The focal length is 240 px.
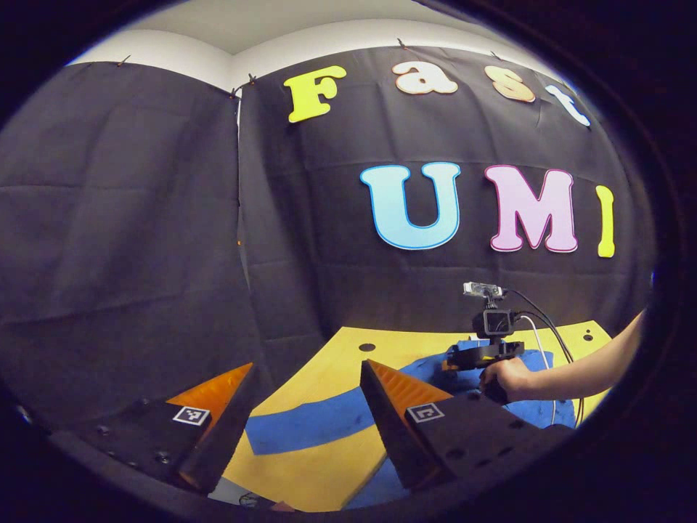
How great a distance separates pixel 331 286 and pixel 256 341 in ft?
1.337

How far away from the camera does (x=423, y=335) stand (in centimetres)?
75.2

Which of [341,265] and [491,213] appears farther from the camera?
[341,265]

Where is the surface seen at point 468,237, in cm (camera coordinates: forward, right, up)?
(68.9, 39.8, 8.9)

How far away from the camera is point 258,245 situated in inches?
33.94

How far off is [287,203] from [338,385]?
75.3 centimetres

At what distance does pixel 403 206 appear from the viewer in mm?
732

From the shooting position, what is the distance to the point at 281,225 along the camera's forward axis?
2.876ft

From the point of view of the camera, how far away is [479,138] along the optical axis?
1.878 feet

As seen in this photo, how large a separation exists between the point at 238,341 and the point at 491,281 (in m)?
0.955

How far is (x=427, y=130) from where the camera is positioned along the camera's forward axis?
64.9cm

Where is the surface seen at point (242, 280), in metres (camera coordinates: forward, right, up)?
(0.837, -0.410, -0.086)

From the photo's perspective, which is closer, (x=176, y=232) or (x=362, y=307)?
(x=176, y=232)

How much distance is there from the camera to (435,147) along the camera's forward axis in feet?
2.149

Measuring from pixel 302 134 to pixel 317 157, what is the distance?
140mm

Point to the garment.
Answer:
[422, 370]

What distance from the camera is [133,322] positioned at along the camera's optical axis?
1.363ft

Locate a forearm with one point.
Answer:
[589,364]
